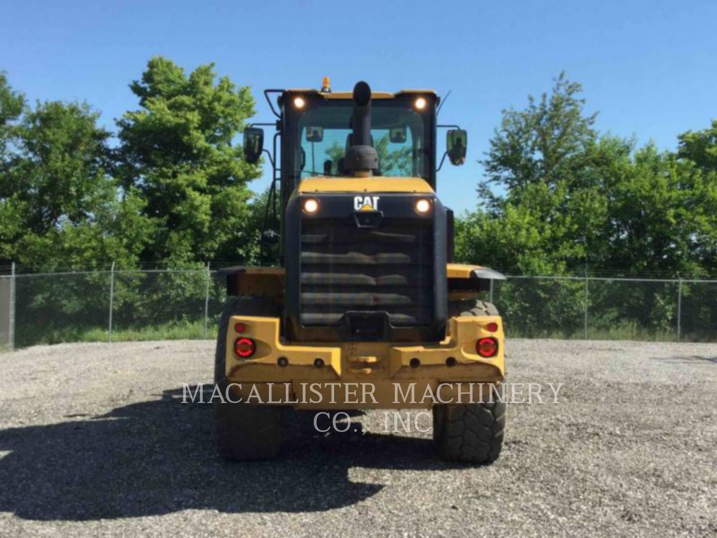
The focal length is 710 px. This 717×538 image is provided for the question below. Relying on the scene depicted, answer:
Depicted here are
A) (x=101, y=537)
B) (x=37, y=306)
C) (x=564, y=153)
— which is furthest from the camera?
(x=564, y=153)

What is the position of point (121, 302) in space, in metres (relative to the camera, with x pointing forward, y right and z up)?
(17.44, -5.84, -0.83)

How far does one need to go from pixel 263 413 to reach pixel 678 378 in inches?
315

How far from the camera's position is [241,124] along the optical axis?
24.4m

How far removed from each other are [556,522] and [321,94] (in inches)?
156

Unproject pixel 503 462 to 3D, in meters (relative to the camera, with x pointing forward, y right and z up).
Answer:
(5.64, 1.16, -1.54)

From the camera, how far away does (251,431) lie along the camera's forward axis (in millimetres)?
5418

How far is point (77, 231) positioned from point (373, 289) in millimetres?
17215

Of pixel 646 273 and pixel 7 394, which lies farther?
pixel 646 273

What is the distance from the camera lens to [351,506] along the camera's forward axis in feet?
15.2

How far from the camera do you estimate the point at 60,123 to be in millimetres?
22641

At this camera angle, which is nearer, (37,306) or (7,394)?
(7,394)

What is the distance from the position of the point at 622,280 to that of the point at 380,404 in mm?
14966

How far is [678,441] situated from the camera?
21.1 feet

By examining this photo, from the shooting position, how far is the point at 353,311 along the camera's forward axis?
477 cm

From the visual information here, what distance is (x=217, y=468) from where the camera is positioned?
543 centimetres

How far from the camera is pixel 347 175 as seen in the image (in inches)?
231

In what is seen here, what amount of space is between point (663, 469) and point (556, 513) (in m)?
1.50

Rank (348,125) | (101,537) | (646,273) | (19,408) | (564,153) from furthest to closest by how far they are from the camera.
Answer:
(564,153)
(646,273)
(19,408)
(348,125)
(101,537)

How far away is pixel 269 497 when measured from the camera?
15.6 ft

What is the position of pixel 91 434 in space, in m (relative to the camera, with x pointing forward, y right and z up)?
(6.68, -2.53, -1.56)

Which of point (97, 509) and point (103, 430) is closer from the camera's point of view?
point (97, 509)

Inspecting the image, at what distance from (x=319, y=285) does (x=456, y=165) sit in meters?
2.42
